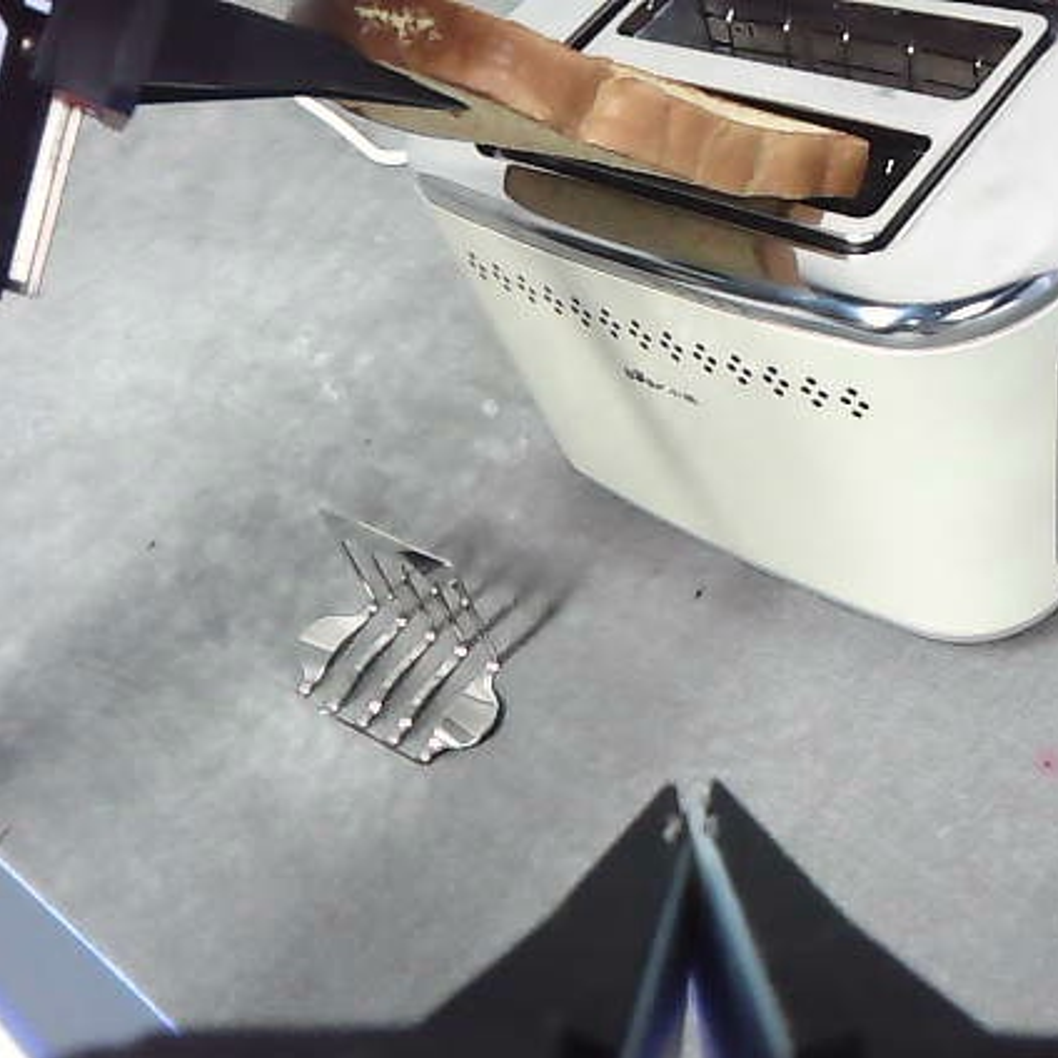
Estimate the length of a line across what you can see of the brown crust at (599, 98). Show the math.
Actual size ≈ 13.6 cm
Endpoints: (360, 50), (866, 152)
Size in pixels = √((866 - 360)² + (152 - 50)²) = 516 px
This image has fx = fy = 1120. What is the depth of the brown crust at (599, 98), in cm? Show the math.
Distance from the camera = focal length × actual size / size in pixels = 1120 × 13.6 / 516 = 29.5 cm
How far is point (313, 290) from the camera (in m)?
0.680
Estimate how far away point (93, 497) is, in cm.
62.7
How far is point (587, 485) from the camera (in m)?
0.539
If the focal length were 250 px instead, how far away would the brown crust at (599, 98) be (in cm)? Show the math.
Distance from the camera = focal length × actual size / size in pixels = 250 × 13.6 / 516 = 6.6 cm
